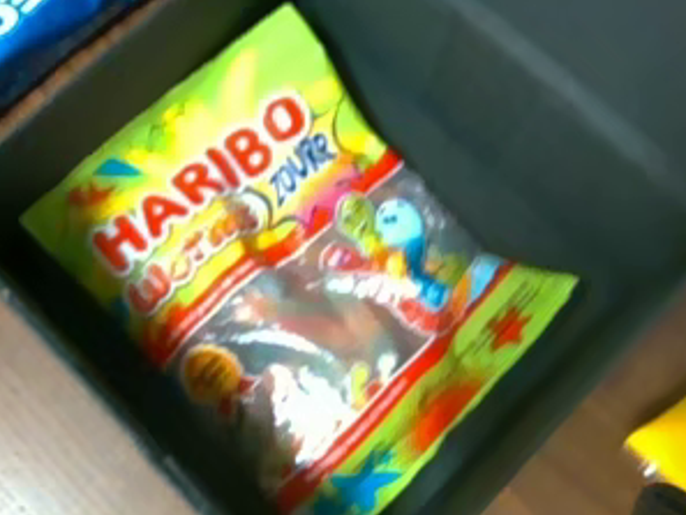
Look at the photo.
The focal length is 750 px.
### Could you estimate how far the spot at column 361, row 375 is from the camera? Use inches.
11 in

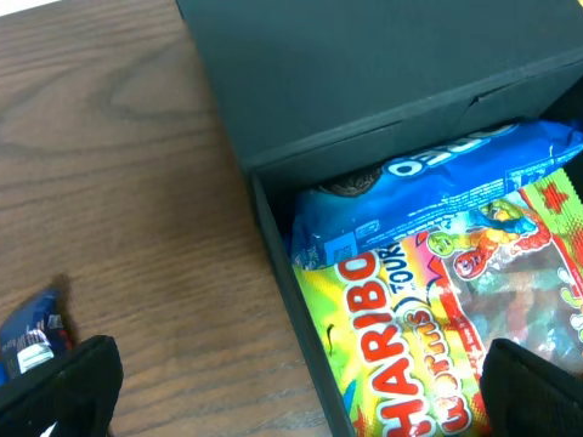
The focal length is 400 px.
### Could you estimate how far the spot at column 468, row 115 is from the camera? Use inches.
8 in

